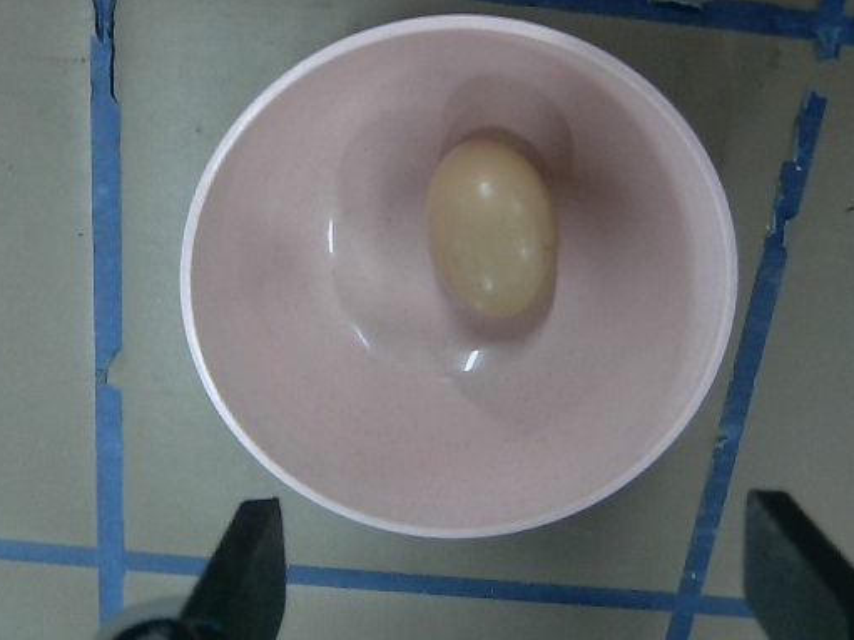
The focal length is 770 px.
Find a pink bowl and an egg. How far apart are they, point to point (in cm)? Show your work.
Pink bowl: pixel (423, 421), depth ≈ 25.1 cm
Egg: pixel (490, 214), depth ≈ 22.7 cm
Difference in the image plane ≈ 7.0 cm
Depth difference = 25.1 - 22.7 = 2.4 cm
Distance = √(difference in the image plane² + depth difference²) = √(7.0² + 2.4²) = 7.4 cm
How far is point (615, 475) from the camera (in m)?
0.224
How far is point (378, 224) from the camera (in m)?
0.241
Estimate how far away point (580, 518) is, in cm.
28.6
